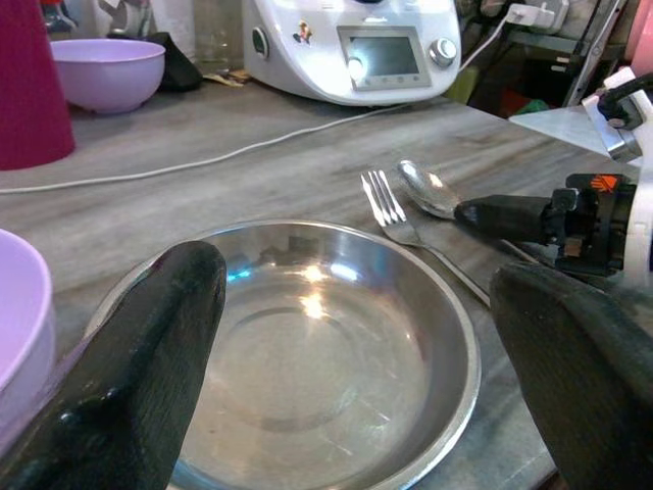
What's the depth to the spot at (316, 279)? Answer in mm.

238 mm.

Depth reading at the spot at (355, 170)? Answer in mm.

389 mm.

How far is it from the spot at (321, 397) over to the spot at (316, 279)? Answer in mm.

72 mm.

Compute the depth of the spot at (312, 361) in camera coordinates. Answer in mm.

200 mm.

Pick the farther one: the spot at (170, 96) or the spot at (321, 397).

The spot at (170, 96).

